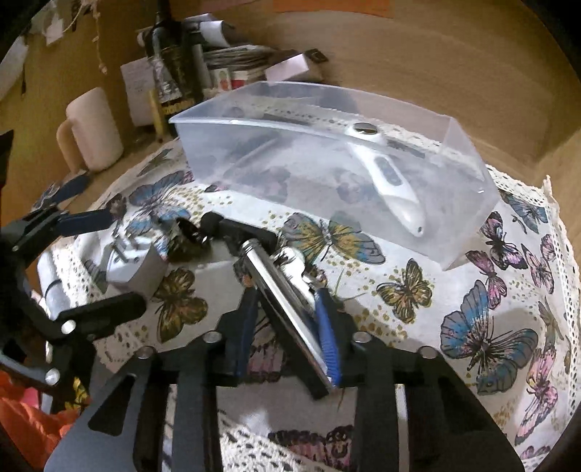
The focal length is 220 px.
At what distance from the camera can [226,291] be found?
0.138m

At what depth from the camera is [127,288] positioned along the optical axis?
11.6 cm

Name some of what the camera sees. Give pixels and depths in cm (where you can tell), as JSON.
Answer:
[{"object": "clear plastic box", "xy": [468, 149]}, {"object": "cream cylinder", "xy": [94, 134]}, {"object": "dark wine bottle", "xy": [174, 72], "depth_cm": 23.1}, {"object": "white plug adapter", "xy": [134, 264], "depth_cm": 12.0}]

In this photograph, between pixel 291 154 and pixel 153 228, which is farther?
pixel 153 228

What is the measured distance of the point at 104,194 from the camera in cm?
22.4

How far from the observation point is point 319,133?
0.119 meters

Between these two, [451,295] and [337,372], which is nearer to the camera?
[337,372]

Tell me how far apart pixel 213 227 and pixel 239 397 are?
0.115 metres

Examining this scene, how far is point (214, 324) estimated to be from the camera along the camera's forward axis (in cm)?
12.3

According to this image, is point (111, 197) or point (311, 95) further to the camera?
point (311, 95)

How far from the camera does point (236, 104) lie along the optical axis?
0.227 m

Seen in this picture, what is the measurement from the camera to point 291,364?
107mm

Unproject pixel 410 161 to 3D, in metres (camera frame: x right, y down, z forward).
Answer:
(0.069, -0.044, 0.103)

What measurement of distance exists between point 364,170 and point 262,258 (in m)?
0.081

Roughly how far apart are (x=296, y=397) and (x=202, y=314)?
0.074 metres

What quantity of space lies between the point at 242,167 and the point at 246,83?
21.8 centimetres

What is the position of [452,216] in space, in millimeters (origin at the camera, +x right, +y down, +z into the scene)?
(105, -15, 111)

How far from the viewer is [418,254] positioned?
14.8cm
